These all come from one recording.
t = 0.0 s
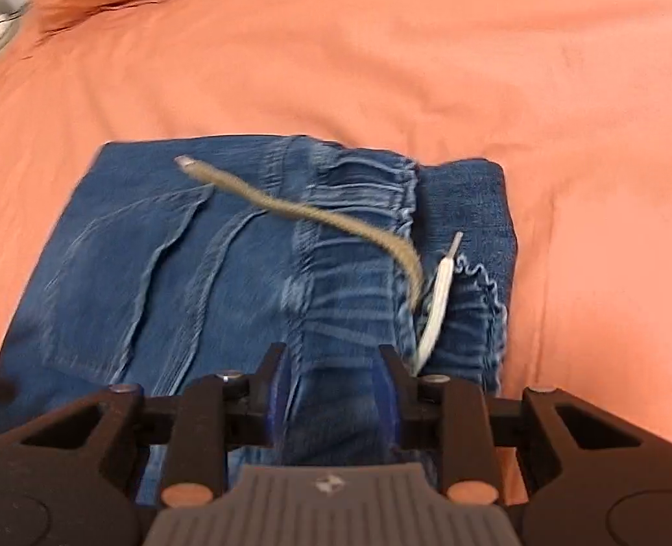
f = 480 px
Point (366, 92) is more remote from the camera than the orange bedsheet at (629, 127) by 8.8 cm.
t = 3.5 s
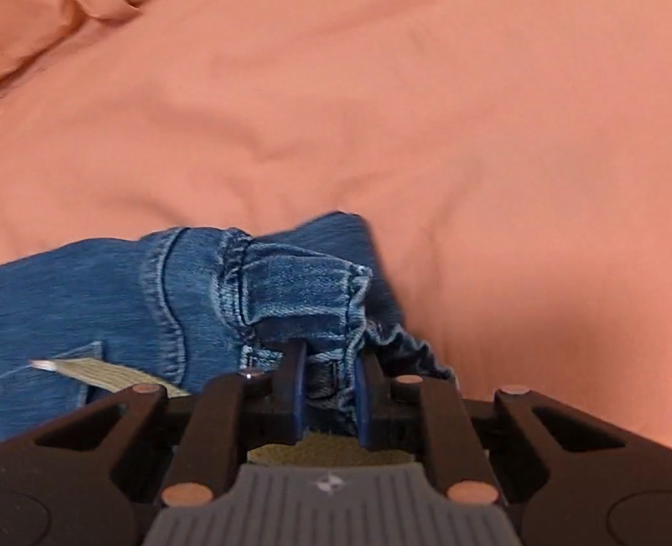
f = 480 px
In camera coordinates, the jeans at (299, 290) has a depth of 13.6 cm.
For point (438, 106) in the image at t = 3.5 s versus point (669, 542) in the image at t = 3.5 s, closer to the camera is point (669, 542) in the image at t = 3.5 s.
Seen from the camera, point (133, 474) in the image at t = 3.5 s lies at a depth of 6.7 cm.
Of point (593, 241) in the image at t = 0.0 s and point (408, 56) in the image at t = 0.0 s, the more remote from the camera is point (408, 56) in the image at t = 0.0 s.
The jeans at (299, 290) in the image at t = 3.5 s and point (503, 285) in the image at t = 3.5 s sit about 8.0 cm from each other.
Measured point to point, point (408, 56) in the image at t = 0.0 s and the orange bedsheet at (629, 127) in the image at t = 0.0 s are 16.7 cm apart.
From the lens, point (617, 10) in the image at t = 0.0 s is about 27.1 cm away.
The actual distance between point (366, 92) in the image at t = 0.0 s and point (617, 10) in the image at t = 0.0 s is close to 20.4 cm.
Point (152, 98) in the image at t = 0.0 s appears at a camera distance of 43.6 cm.
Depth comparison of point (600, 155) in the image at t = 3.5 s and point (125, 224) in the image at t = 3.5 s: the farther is point (125, 224) in the image at t = 3.5 s.
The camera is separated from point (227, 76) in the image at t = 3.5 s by 27.7 cm.
